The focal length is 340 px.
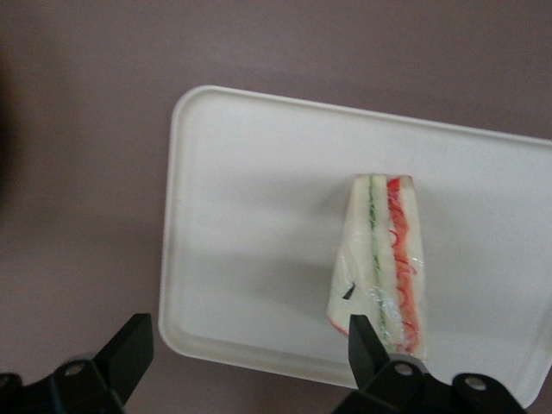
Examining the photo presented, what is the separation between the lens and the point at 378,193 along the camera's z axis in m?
0.268

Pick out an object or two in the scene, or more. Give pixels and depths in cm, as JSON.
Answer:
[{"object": "tray", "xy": [250, 224], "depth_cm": 31.1}, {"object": "sandwich", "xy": [384, 268], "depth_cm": 23.6}]

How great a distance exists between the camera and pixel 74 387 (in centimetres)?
9.6

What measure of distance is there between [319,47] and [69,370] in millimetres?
265

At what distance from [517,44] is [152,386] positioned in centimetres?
47.4

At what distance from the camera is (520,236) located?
0.292 meters

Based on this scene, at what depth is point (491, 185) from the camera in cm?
28.3

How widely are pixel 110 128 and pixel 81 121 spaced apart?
2.8 centimetres

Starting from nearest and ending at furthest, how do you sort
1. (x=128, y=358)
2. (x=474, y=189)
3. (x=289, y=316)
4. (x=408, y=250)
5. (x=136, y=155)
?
(x=128, y=358) < (x=408, y=250) < (x=474, y=189) < (x=136, y=155) < (x=289, y=316)

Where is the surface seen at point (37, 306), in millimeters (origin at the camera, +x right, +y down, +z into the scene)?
(-260, 103, 358)

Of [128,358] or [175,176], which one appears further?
[175,176]

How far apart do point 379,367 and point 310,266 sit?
0.674ft

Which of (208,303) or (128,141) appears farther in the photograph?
(208,303)

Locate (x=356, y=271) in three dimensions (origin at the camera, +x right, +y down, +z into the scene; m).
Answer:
(0.057, 0.044, 0.245)

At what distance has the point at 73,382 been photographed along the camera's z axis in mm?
98

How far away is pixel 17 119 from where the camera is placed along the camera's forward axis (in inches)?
12.07

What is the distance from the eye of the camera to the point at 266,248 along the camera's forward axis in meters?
0.316

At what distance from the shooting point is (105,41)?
0.928 ft
